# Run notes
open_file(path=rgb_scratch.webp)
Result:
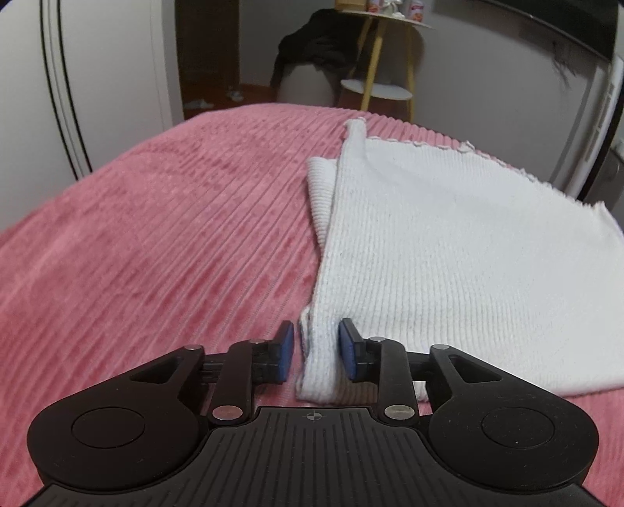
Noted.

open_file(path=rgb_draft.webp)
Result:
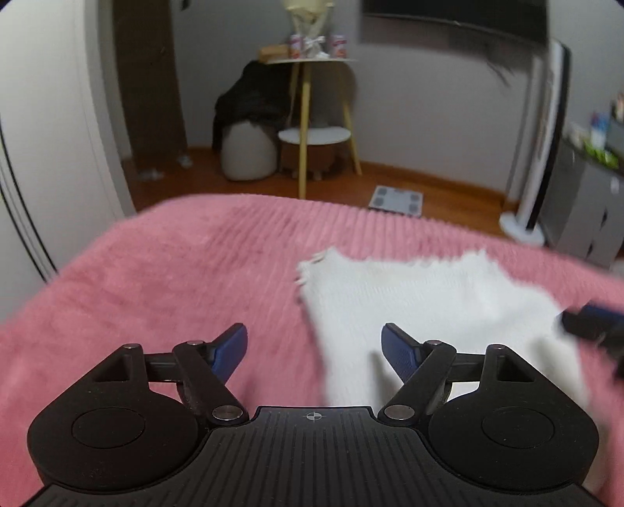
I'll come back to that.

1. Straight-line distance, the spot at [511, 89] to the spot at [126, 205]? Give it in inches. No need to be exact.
About 78 in
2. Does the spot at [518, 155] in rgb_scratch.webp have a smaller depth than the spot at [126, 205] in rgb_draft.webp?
No
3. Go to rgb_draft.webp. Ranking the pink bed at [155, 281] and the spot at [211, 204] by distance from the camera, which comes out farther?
The spot at [211, 204]
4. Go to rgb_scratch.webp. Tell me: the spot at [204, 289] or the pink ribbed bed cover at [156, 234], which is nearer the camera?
The spot at [204, 289]
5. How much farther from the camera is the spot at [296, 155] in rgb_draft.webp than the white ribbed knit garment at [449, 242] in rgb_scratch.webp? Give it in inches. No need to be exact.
54 in
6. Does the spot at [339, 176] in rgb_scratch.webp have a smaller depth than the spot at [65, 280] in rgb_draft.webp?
Yes
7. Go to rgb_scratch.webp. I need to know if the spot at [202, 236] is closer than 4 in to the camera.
No
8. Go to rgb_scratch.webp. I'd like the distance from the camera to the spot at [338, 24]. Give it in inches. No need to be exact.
About 47 in
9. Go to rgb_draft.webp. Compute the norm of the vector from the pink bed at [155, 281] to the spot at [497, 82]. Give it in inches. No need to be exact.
About 66 in
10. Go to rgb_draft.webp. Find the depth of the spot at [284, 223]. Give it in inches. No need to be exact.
About 14 in
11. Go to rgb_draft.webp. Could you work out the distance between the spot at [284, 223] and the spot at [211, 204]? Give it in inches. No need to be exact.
About 5 in
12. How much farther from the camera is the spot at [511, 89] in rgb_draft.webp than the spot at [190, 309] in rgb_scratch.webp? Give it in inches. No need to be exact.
35 in
